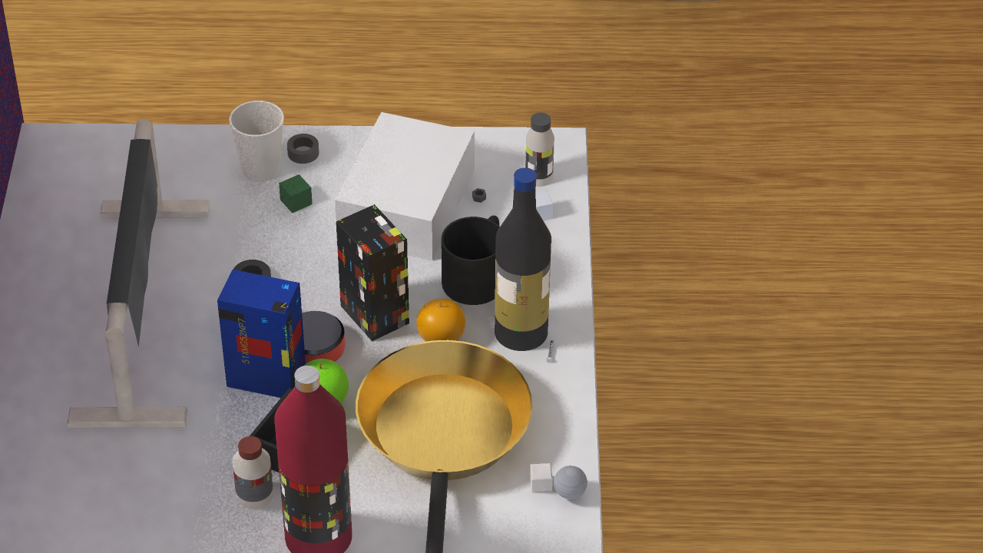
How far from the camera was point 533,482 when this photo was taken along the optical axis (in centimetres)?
302.6

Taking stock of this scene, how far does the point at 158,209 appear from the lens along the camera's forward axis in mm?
3403

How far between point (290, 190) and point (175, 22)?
193.7 centimetres

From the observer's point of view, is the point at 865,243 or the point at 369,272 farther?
the point at 865,243

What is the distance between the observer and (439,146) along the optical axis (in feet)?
11.180

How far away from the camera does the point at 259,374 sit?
3.132 meters

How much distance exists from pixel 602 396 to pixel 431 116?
89.6 centimetres

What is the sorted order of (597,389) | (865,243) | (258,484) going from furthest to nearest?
(865,243)
(597,389)
(258,484)

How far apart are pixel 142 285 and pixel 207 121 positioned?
1887 mm

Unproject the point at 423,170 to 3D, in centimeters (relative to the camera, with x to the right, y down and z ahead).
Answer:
(-10.0, -15.6, 336.9)

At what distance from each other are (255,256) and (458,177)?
12.69 inches

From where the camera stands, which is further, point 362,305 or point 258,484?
point 362,305

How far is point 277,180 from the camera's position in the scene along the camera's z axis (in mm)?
3472

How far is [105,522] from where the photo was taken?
2998 millimetres

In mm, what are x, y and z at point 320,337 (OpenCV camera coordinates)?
(-239, 85, 3190)

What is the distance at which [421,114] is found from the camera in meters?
5.018

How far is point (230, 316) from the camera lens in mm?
3065
